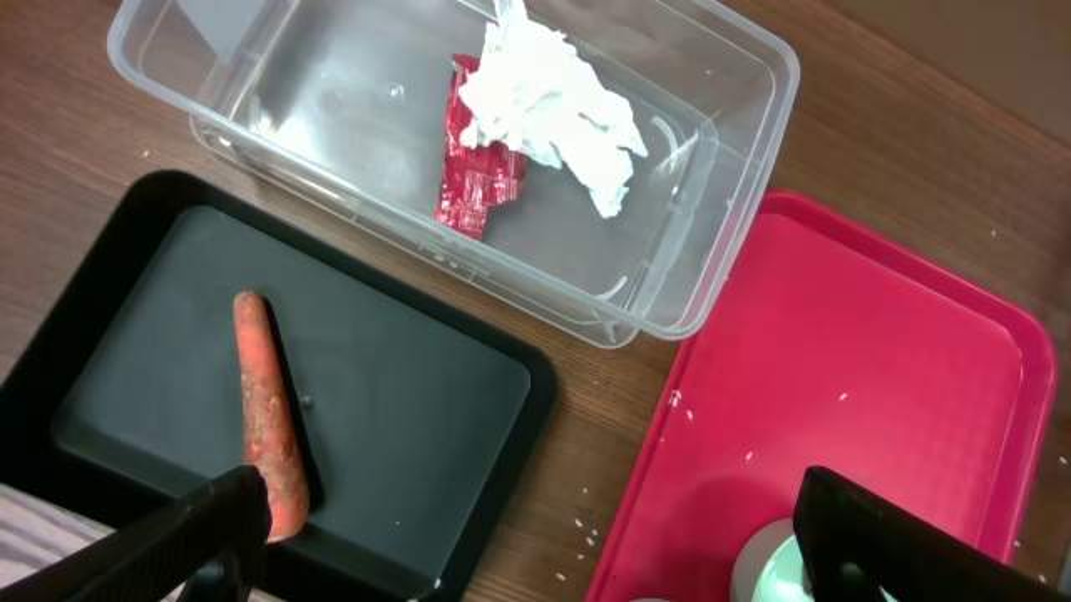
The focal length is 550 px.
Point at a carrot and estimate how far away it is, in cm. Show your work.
Position in the image: (273, 454)
Edge pixels: (234, 298), (290, 535)
Apparent span = √((290 - 234)² + (535 - 298)²) = 244 px
Actual span ≈ 14.2 cm
Depth = focal length × actual span / apparent span = 550 × 14.2 / 244 = 32.0 cm
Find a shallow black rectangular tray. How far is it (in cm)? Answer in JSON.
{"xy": [425, 390], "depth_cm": 35.3}
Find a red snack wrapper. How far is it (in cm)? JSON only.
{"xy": [481, 169], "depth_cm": 34.8}
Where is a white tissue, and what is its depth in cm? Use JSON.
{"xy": [541, 102], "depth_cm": 34.2}
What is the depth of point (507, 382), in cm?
36.2
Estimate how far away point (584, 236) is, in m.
0.38
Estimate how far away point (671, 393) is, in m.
0.38
